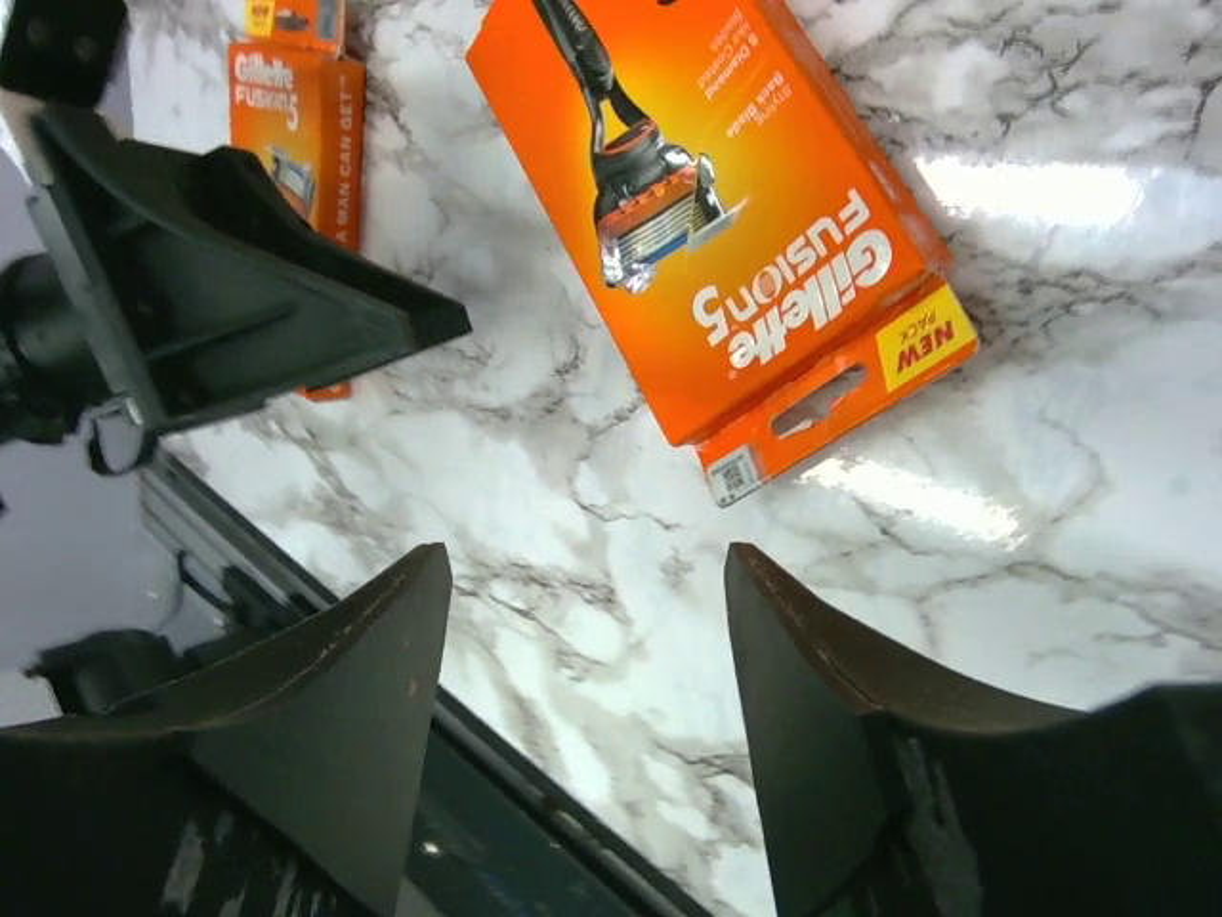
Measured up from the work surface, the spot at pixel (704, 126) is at 2 centimetres.
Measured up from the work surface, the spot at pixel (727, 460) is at 2 centimetres.
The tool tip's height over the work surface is 12 centimetres.
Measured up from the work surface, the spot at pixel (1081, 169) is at 0 centimetres.
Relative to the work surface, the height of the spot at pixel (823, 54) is 0 centimetres.
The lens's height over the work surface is 23 centimetres.
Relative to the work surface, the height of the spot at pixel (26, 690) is 16 centimetres.
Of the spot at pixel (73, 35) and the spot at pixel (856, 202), the spot at pixel (73, 35) is higher.
